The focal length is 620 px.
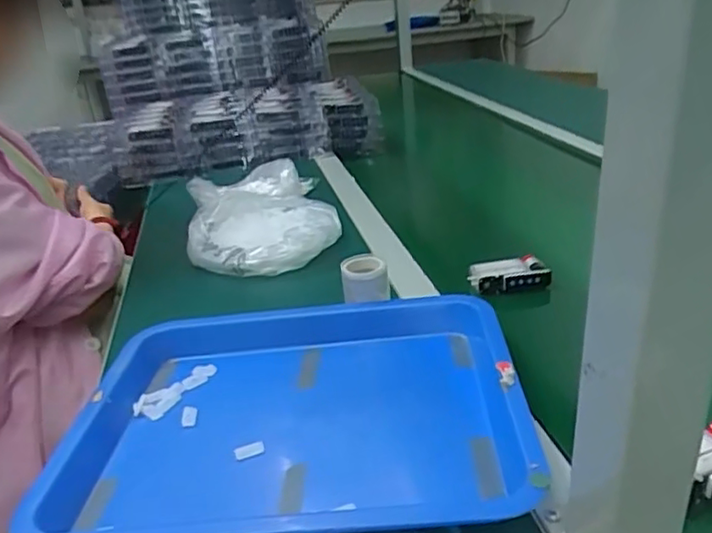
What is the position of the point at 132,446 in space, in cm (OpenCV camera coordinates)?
(-17.2, 14.0, 48.5)

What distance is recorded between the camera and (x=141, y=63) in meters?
1.372

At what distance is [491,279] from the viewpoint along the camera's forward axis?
0.648 metres

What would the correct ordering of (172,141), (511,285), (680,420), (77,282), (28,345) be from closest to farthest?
(680,420), (511,285), (77,282), (28,345), (172,141)

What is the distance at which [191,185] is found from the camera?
94.8 cm

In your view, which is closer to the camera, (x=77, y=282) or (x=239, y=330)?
(x=239, y=330)

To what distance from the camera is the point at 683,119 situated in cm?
20.4

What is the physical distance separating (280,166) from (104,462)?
60.9 cm

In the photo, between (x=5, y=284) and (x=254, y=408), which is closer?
(x=254, y=408)

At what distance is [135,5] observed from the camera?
1.725 m

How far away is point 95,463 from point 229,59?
3.708ft

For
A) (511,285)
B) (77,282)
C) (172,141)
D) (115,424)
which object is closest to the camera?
(115,424)

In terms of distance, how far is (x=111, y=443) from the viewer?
0.482 m

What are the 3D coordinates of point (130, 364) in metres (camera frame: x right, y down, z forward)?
(-0.192, 0.084, 0.536)

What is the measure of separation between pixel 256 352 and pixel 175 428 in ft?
0.349

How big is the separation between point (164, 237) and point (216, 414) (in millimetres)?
540

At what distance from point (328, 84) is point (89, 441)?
1058 mm

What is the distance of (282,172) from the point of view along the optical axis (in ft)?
3.191

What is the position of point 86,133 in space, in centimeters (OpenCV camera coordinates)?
(-77.4, -38.1, 182.8)

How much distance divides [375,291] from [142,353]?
215 millimetres

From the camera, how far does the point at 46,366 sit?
813mm

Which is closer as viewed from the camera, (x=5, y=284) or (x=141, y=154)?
(x=5, y=284)

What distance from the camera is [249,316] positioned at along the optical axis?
58.3 centimetres
